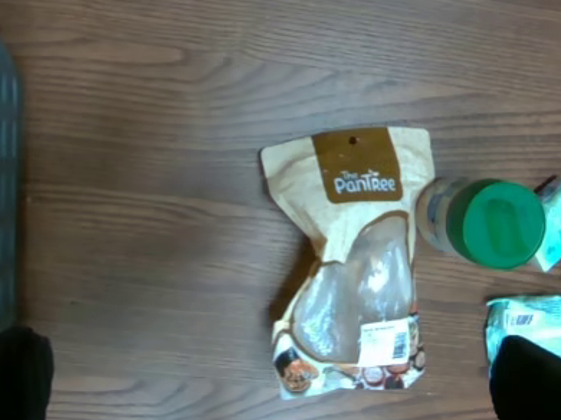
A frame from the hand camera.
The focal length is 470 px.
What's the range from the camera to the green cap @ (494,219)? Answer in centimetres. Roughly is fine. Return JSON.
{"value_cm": 34}

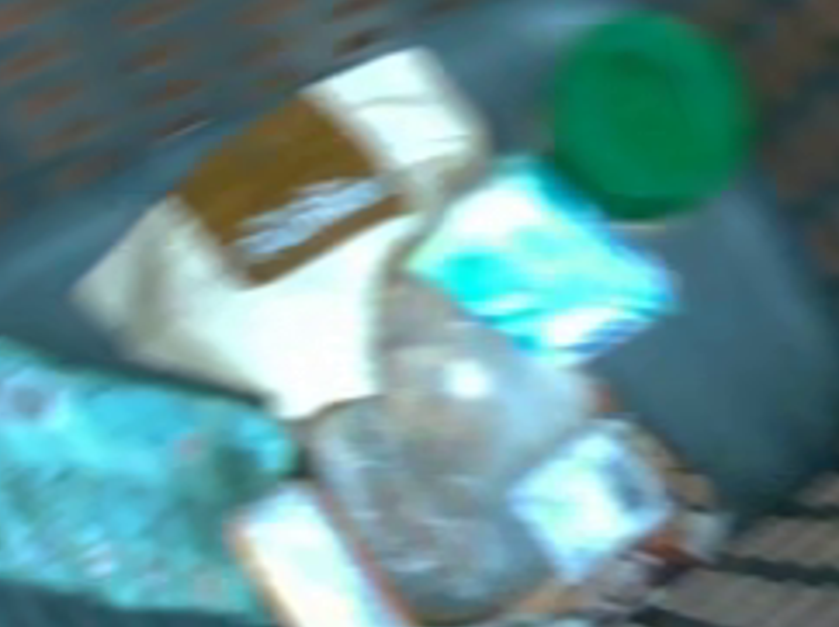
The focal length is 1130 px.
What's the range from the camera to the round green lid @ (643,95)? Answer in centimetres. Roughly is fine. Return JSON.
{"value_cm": 38}

